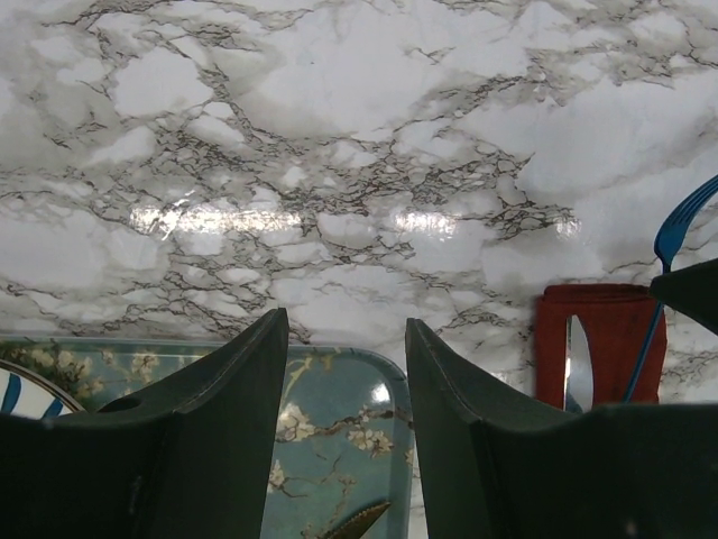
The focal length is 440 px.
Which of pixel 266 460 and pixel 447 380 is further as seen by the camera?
pixel 266 460

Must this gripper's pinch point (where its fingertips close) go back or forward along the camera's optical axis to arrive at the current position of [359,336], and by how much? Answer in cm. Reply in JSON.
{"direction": "forward", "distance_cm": 15.0}

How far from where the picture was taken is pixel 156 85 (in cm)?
26.9

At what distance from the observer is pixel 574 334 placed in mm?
297

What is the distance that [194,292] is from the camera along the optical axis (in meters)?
0.28

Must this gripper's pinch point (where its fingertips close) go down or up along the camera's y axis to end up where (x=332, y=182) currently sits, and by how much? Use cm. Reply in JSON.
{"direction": "up", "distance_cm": 7.9}

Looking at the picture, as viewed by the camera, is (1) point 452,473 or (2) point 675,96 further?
(2) point 675,96

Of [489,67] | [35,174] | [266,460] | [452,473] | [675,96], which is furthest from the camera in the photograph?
[675,96]

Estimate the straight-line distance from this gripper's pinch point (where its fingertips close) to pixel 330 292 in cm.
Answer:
14.6

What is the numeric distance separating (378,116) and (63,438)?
0.28 metres

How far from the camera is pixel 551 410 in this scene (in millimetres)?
74

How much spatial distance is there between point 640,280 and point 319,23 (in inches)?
11.45

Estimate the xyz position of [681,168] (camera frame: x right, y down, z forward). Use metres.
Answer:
(0.237, -0.079, 0.323)

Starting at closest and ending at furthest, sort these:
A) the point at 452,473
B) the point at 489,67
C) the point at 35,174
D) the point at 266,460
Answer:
1. the point at 452,473
2. the point at 266,460
3. the point at 35,174
4. the point at 489,67

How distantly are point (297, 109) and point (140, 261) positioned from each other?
0.14m

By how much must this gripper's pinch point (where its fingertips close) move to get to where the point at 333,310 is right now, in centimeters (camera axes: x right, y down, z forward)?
(-1.3, 0.5, 14.6)

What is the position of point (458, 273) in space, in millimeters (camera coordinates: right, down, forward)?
(67, -1, 305)

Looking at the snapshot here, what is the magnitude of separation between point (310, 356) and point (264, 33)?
0.685 feet

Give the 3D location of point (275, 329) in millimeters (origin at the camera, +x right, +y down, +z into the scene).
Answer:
(-26, 16, 132)

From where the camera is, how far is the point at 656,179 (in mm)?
320

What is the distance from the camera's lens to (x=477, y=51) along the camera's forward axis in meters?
0.29

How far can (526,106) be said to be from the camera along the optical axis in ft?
0.99

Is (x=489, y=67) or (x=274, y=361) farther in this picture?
(x=489, y=67)

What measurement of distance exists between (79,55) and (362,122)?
0.18 metres

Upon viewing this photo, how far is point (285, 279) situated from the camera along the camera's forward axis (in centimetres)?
28.9

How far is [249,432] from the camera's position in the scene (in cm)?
10.3

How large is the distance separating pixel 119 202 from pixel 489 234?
0.797 ft
